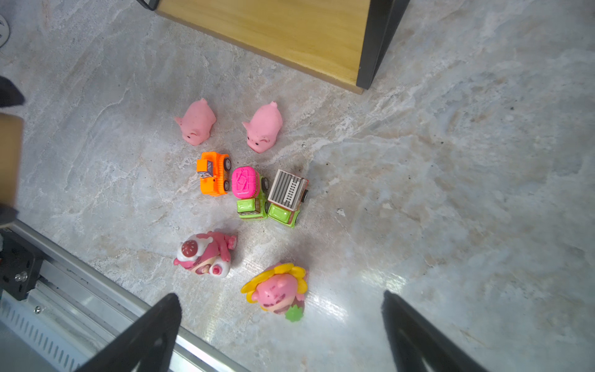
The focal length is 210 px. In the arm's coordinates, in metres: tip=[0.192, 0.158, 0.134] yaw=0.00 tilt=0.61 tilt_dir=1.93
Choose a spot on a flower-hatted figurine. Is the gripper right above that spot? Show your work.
Flower-hatted figurine: pixel (276, 293)
Spot straight below the gripper: (309, 250)
Offset right in the picture ≈ -0.020 m
Offset up in the picture ≈ -0.022 m
Picture right, in the arm's axes = (cos(yaw), sin(yaw)) = (cos(0.00), sin(0.00)) = (1.000, 0.000)
Picture up, in the arm's axes = (-sin(yaw), cos(yaw)) = (0.000, 1.000)
Move = offset right · picture right + offset up · picture up = -0.020 · (1.000, 0.000) + (-0.022) · (0.000, 1.000) = (-0.020, -0.022) m
Goal = tip + move = (0.192, 0.158) + (-0.020, -0.022) = (0.172, 0.136) m
Distance to move = √((-0.020)² + (-0.022)²) = 0.030 m
Lined up (within 0.02 m)? 0.030 ≥ 0.02, so no
